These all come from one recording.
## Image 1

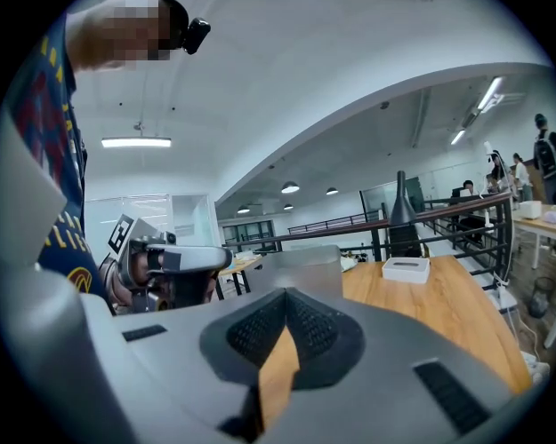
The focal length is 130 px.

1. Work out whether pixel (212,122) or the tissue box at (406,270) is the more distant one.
Pixel (212,122)
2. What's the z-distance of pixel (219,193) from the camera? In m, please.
Roughly 3.24 metres
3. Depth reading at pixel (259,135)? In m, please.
Roughly 1.94 metres
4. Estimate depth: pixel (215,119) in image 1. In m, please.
Roughly 2.30 metres
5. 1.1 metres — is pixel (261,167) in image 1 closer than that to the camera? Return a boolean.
False
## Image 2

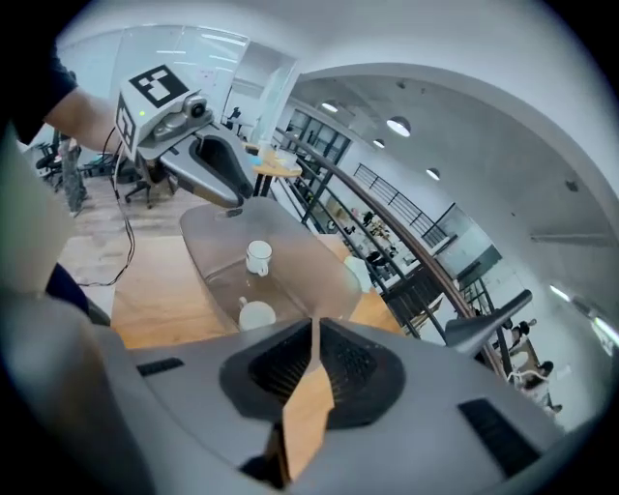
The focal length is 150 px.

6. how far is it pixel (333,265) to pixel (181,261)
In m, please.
Roughly 0.48 metres
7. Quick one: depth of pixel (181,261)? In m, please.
Roughly 0.37 metres
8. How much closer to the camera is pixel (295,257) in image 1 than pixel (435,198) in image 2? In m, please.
4.01 metres
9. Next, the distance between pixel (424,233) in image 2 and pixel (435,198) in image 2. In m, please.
Roughly 1.65 metres
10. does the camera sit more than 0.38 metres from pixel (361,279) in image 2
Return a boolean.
True
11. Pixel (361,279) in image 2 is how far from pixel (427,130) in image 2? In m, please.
Roughly 5.57 metres
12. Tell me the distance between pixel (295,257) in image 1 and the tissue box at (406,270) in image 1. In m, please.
Roughly 0.53 metres
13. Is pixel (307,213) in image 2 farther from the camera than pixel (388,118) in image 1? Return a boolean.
False
